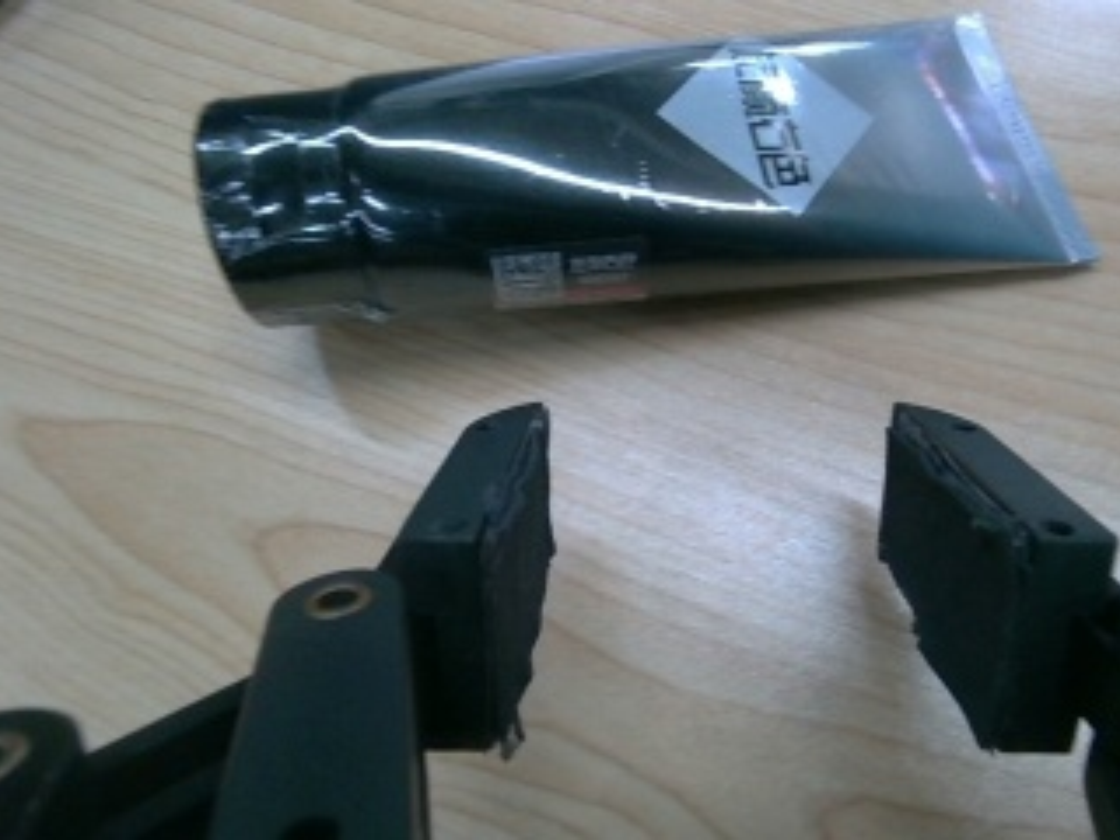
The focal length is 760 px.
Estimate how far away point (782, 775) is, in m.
0.109
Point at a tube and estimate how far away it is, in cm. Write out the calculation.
Location: (827, 155)
Opposite edges: (200, 205), (1033, 138)
Span in the image = sqrt((1033 - 200)^2 + (205 - 138)^2) = 836 px
Real span: about 14.6 cm
Distance from the camera = focal length * real span / span in the image = 760 * 14.6 / 836 = 13.3 cm
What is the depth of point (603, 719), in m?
0.114
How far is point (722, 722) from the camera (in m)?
0.112
